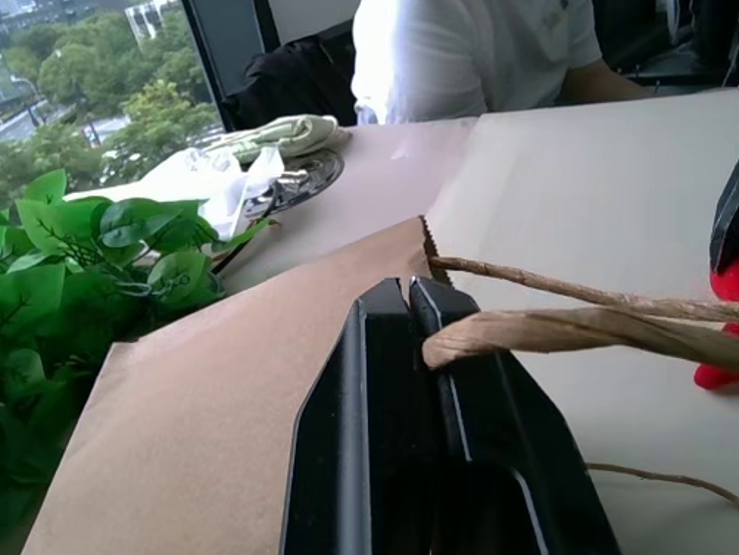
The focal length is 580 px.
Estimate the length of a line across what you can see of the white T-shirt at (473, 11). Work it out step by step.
Actual span: about 36.8 cm
Edge pixels: (355, 22), (590, 2)
Span in pixels = sqrt((590 - 355)^2 + (22 - 2)^2) = 236 px
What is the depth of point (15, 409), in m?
0.34
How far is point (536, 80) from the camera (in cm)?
88.1
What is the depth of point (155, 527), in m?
0.14
